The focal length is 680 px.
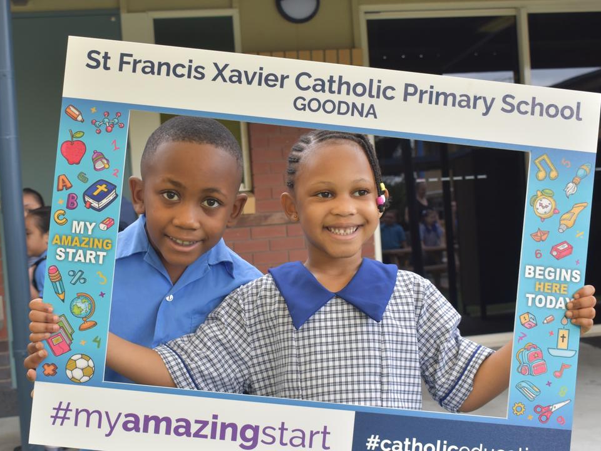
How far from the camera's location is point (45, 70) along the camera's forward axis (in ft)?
15.4

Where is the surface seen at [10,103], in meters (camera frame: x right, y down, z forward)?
(-1.37, -0.58, 3.19)

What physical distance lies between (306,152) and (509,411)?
0.69 m

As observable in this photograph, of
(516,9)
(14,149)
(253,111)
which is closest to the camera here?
(253,111)

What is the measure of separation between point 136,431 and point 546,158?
100 cm

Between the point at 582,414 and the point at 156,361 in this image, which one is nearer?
the point at 156,361

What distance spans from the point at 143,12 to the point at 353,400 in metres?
3.94

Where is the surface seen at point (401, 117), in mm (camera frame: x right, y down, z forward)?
(205, -219, 1377)

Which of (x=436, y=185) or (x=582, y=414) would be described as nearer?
(x=582, y=414)

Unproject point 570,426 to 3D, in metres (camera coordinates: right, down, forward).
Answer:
(0.57, 0.42, 1.43)

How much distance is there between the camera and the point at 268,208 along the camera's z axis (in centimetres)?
442

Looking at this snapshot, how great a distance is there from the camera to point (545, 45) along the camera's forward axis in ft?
17.8

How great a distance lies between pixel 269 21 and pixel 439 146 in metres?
1.62

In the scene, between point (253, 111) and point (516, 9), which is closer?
point (253, 111)

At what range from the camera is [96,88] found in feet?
4.44

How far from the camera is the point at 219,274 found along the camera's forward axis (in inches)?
61.3

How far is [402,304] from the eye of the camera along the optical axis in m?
1.46

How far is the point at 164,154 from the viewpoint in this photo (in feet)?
4.75

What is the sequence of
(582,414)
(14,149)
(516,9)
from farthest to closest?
(516,9) > (582,414) > (14,149)

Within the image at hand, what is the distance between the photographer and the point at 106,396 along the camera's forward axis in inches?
53.3

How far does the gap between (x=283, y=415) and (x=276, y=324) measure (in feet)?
0.62

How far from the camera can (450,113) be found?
1.38 meters

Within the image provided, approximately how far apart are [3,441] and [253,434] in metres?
3.03
